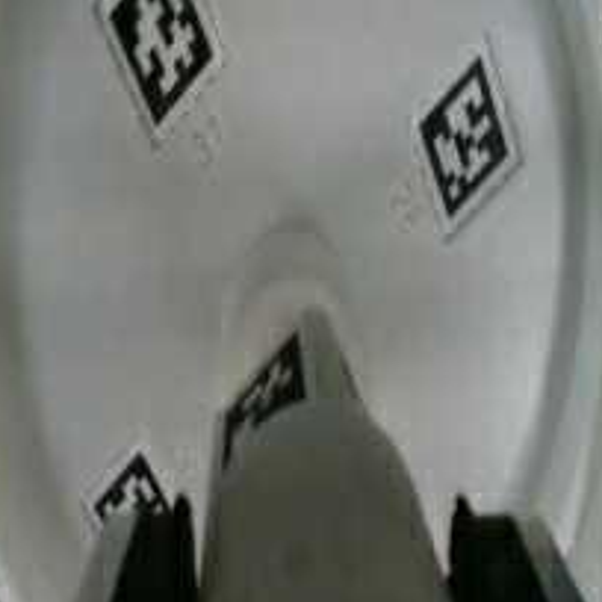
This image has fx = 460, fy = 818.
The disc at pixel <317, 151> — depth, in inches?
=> 5.6 in.
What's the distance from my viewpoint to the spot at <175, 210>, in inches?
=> 5.6 in.
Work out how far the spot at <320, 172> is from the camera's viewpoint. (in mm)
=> 143 mm.
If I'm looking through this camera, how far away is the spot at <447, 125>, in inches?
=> 5.6 in.
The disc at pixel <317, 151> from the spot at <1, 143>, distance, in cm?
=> 9.2 cm.
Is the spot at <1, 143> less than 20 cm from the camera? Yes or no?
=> Yes.
